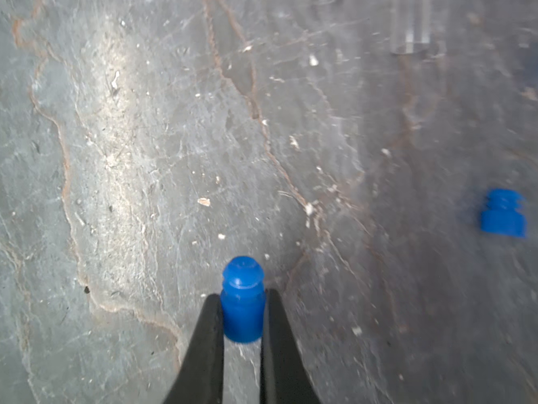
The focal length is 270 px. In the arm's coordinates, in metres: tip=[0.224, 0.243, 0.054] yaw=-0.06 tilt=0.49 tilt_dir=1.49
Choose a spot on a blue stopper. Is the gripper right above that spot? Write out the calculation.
Blue stopper: at (242, 297)
Going straight down, the gripper lands at: (236, 316)
Error right in the picture: about 0.002 m
Error up in the picture: about 0.010 m
Picture right, in the arm's axes = (cos(yaw), sin(yaw)) = (cos(-0.06), sin(-0.06)) = (0.998, -0.060)
Picture up, in the arm's axes = (-sin(yaw), cos(yaw)) = (0.060, 0.998)
Move = error right * picture right + error up * picture up = 0.002 * (0.998, -0.060) + 0.010 * (0.060, 0.998) = (0.003, 0.010) m
New position = tip + move = (0.224, 0.243) + (0.003, 0.010) = (0.227, 0.253) m
Distance to move = sqrt(0.003^2 + 0.010^2) = 0.010 m
Lined up (within 0.02 m)? 0.010 < 0.02, so yes
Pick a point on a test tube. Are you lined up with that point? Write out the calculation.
Test tube: at (411, 1)
Going straight down, the gripper lands at: (236, 316)
Error right in the picture: about 0.090 m
Error up in the picture: about 0.130 m
Picture right, in the arm's axes = (cos(yaw), sin(yaw)) = (cos(-0.06), sin(-0.06)) = (0.998, -0.060)
Picture up, in the arm's axes = (-sin(yaw), cos(yaw)) = (0.060, 0.998)
Move = error right * picture right + error up * picture up = 0.090 * (0.998, -0.060) + 0.130 * (0.060, 0.998) = (0.098, 0.124) m
New position = tip + move = (0.224, 0.243) + (0.098, 0.124) = (0.322, 0.367) m
Distance to move = sqrt(0.098^2 + 0.124^2) = 0.158 m
Lined up (within 0.02 m)? 0.158 >= 0.02, so no
